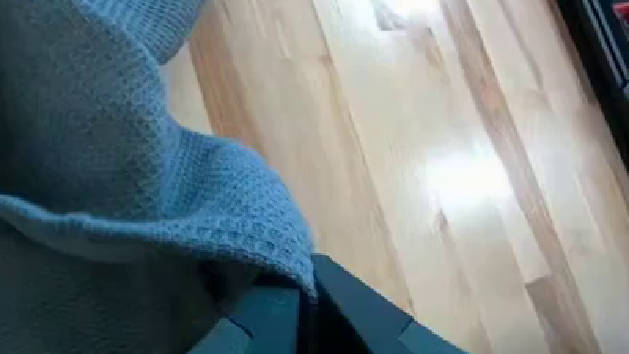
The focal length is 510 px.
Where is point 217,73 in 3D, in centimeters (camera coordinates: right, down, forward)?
(-5.6, -5.9, 29.1)

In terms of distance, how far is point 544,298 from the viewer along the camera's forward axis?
358mm

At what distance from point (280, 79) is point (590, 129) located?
0.272m

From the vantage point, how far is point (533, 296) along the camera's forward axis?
354 mm

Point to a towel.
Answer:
(47, 132)

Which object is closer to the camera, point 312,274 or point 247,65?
point 312,274

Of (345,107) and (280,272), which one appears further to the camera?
(345,107)

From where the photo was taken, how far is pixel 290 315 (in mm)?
75

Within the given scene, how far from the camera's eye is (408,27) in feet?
1.221

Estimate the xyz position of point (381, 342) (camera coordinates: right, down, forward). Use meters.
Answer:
(0.009, 0.022, 0.067)

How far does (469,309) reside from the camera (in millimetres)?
326

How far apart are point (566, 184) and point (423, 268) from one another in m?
0.155

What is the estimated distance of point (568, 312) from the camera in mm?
364

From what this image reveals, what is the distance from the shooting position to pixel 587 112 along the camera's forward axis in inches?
17.23

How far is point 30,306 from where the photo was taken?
18.1 cm

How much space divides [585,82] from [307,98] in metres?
0.266

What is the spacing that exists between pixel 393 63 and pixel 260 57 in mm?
99

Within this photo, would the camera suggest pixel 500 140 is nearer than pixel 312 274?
No
